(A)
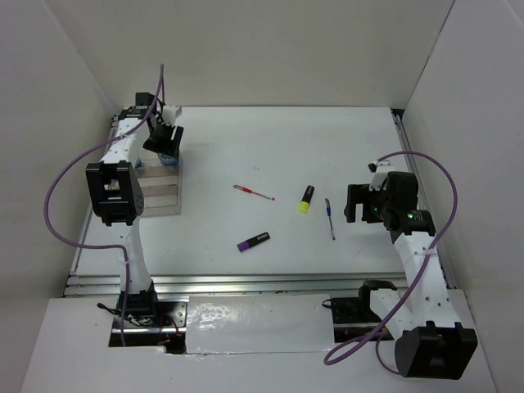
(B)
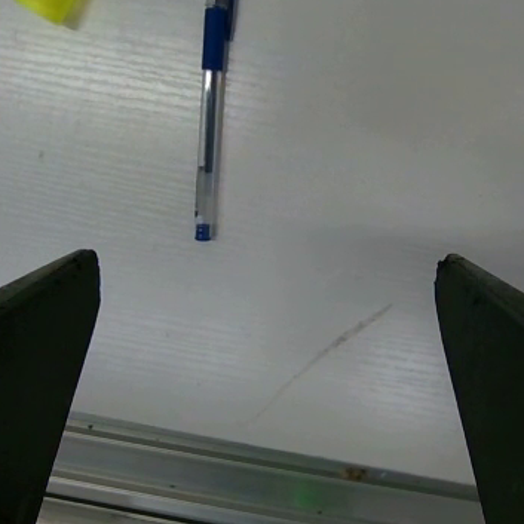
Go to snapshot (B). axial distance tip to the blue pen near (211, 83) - 14.1 cm.
